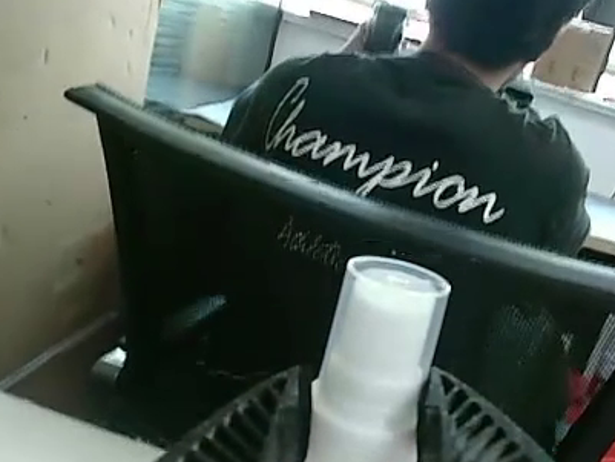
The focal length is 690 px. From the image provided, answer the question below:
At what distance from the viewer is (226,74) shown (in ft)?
6.12

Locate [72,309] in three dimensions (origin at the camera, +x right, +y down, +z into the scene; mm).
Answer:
(-474, 161, 1462)

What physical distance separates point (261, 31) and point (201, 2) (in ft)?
1.23

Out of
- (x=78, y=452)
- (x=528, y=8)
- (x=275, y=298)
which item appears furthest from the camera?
(x=528, y=8)

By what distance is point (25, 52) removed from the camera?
3.676 feet

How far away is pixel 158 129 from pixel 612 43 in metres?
1.71

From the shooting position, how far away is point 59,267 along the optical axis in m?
1.38

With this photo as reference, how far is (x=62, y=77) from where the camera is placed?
3.971 ft

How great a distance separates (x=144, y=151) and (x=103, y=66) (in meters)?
0.82

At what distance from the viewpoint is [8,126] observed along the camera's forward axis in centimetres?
113.9

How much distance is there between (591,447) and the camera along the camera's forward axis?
0.49 metres

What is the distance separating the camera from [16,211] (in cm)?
121.9

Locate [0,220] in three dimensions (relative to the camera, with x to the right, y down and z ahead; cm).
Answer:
(-49.6, -1.5, 119.7)

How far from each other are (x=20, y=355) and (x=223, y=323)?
0.89m

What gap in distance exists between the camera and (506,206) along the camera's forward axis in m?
0.71

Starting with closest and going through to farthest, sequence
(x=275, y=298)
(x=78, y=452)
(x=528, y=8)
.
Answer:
(x=78, y=452)
(x=275, y=298)
(x=528, y=8)

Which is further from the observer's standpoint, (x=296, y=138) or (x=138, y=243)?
(x=296, y=138)

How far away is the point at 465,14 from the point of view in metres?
0.76

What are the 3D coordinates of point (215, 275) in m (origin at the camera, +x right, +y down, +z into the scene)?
(-0.076, 0.037, 0.585)

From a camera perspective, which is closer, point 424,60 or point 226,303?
point 226,303

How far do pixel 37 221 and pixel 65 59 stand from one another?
284mm

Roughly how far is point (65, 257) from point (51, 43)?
0.41 meters

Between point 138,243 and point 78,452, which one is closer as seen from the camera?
point 78,452
